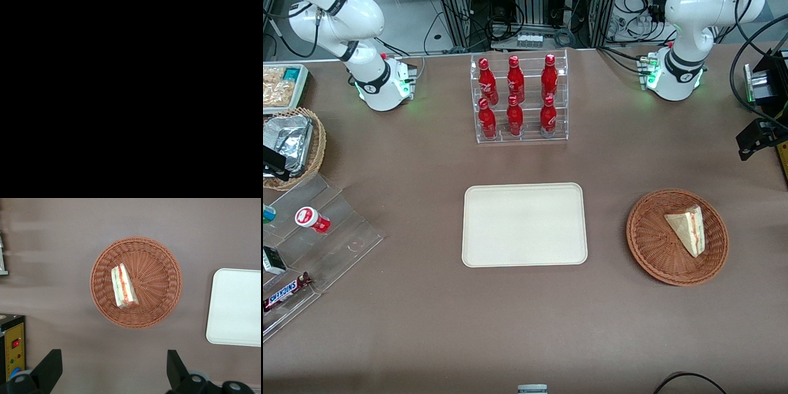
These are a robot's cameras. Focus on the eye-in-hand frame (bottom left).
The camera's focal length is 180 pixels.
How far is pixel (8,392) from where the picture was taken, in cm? 9.4 cm
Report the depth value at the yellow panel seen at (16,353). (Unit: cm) 62.0 cm
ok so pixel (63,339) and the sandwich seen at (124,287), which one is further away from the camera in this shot pixel (63,339)
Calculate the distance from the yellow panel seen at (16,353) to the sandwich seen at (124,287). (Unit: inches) 17.9 in
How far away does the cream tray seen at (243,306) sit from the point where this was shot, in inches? 24.3 in
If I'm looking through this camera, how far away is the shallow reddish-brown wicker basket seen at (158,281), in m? 0.602 m
